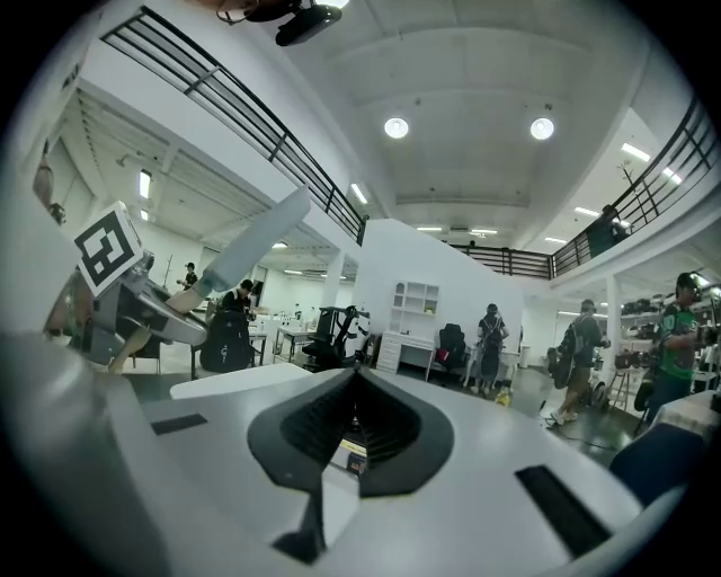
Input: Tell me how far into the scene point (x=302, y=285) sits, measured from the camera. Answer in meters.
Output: approx. 7.175 meters
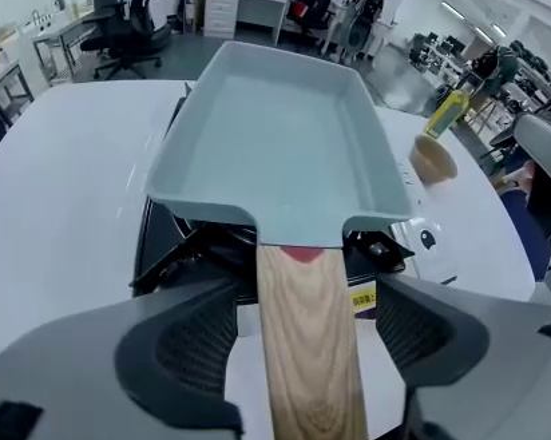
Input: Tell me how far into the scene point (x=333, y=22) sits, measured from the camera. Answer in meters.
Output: approx. 1.824 meters
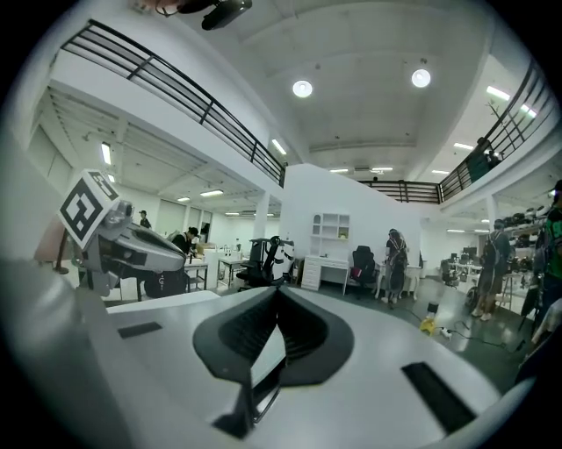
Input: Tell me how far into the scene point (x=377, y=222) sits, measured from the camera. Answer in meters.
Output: approx. 2.934 meters
